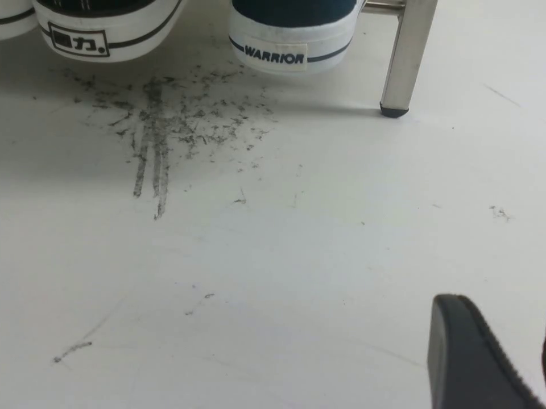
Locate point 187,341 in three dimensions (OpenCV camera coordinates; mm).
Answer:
(-41, 65, 247)

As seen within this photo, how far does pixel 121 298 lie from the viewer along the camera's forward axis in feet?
0.863

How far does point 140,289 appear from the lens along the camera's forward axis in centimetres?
26.7

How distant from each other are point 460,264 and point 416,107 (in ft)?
0.554

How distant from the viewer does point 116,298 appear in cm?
26.3

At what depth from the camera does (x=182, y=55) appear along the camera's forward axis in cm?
45.2

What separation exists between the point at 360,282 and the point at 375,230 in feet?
0.140

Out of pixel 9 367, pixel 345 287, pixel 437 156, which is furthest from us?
pixel 437 156

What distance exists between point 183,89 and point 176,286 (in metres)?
0.195

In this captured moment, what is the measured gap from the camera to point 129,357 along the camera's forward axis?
23.9 cm

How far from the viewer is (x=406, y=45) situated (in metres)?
0.362

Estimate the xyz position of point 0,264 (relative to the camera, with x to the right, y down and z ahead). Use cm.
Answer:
(-13.9, 3.1, 27.3)

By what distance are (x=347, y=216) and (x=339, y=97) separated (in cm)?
13.8

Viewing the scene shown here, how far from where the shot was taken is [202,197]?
321mm

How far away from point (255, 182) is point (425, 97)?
0.605ft

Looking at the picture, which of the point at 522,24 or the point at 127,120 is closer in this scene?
the point at 127,120

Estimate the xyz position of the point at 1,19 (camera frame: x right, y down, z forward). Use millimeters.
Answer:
(-148, -101, 294)

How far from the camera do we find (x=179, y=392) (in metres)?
0.228

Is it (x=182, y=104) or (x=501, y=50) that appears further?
(x=501, y=50)

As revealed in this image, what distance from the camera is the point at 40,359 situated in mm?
236

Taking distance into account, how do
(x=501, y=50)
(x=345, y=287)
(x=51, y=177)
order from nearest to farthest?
(x=345, y=287), (x=51, y=177), (x=501, y=50)

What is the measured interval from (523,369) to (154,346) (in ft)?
0.582

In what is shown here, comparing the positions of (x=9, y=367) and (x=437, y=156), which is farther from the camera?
(x=437, y=156)
